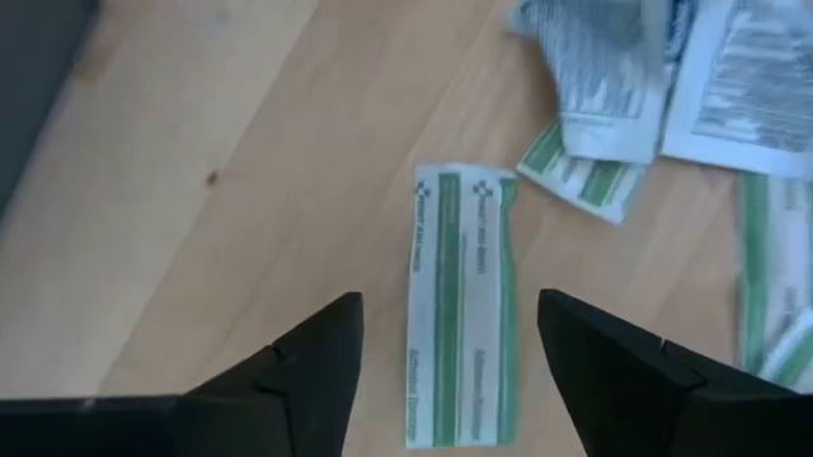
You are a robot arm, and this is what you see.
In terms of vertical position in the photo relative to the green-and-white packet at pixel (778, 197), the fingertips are further down.
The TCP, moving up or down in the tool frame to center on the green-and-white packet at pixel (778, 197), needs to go 0.9 inches up.
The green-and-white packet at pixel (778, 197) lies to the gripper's right.
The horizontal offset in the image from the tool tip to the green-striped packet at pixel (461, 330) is 0.2 inches right.
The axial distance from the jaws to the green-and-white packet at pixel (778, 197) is 1.1 inches.
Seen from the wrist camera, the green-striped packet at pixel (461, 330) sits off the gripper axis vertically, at 0.6 inches down.
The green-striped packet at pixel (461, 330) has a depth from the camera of 5.0 inches.
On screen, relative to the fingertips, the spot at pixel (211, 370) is lower.
